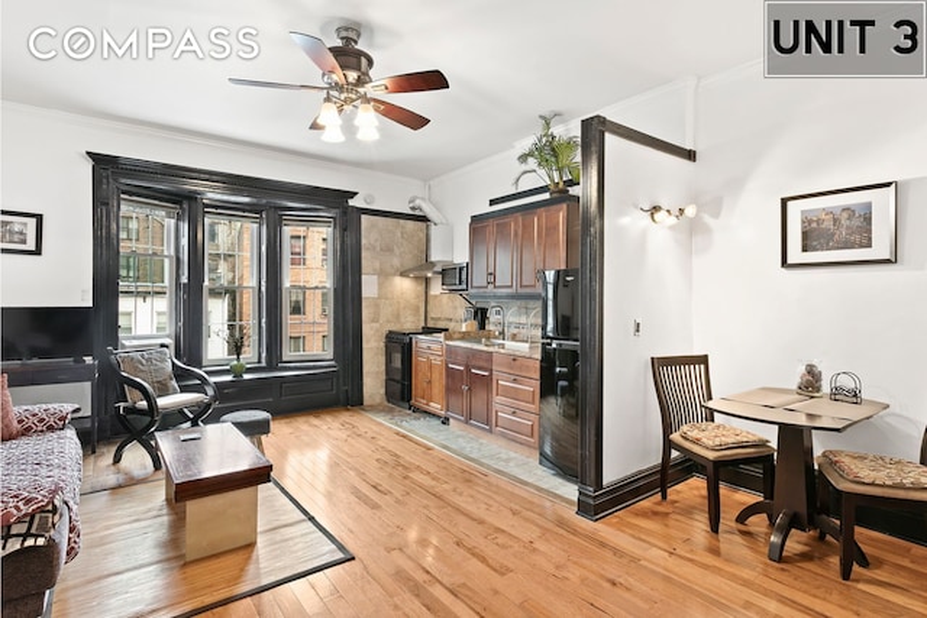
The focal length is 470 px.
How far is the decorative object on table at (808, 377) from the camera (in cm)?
294.1
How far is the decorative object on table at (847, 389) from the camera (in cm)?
288.1
